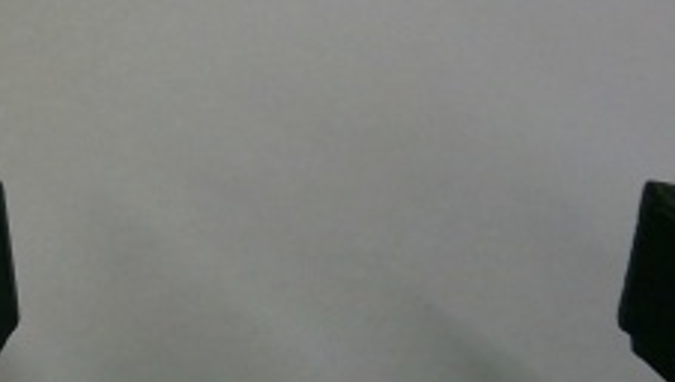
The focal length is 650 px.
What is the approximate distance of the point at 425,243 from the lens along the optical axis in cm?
13.3

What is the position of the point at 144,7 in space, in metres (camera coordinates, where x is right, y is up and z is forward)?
(-0.050, 0.048, 0.162)

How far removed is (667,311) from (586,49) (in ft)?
0.354

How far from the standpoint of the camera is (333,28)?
16.8 centimetres

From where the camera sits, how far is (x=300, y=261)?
0.125 m

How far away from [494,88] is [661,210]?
82 mm

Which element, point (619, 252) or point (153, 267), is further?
point (619, 252)

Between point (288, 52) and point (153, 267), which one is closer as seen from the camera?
point (153, 267)

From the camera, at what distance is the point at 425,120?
0.154m

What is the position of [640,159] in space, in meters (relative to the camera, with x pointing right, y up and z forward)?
(0.069, 0.007, 0.158)

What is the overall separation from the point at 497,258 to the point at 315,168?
0.134ft

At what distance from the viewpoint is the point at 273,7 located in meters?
0.170

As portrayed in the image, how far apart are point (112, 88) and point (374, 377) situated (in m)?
0.085

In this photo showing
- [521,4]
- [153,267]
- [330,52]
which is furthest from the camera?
[521,4]

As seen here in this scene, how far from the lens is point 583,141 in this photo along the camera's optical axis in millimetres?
158

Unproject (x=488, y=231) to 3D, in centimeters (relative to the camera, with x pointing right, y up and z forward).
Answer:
(3.0, -0.8, 13.8)

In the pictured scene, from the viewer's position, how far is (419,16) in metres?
0.177

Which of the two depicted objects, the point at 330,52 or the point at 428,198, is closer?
the point at 428,198

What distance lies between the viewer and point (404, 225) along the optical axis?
135 mm

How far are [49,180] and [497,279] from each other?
91mm

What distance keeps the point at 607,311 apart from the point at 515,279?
0.059ft

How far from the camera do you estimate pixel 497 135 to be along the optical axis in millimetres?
154

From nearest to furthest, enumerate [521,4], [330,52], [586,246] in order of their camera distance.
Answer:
[586,246] < [330,52] < [521,4]
